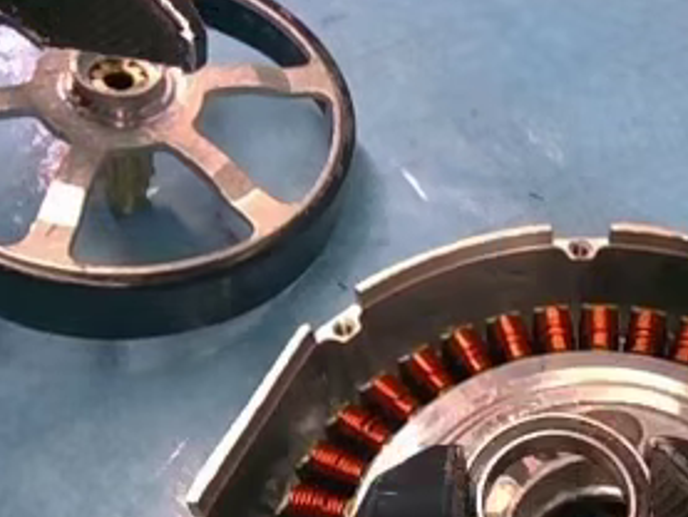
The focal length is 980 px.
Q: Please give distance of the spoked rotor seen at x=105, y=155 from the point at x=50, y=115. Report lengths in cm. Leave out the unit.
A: 1.2
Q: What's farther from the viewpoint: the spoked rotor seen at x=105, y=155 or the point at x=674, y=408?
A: spoked rotor seen at x=105, y=155
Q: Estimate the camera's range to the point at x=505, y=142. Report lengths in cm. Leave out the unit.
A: 20.5
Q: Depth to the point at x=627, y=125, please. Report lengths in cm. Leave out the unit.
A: 20.4
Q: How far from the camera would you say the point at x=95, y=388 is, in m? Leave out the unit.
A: 0.171
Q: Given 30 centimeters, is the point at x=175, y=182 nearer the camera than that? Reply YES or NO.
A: YES
